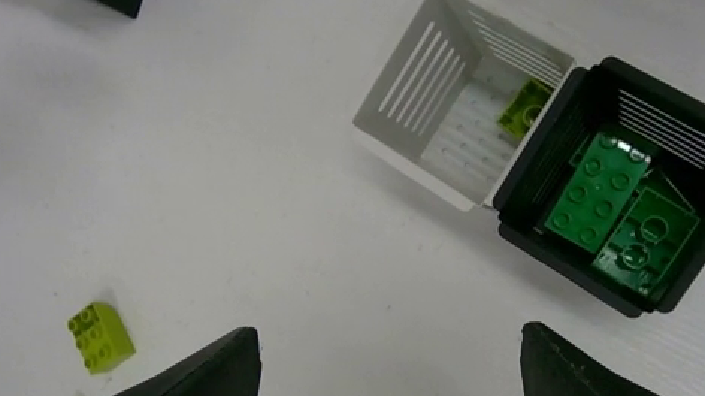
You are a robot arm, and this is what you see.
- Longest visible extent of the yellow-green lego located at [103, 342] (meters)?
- 0.050 meters
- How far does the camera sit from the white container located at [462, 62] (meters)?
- 0.341 meters
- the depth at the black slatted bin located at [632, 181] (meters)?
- 0.303 meters
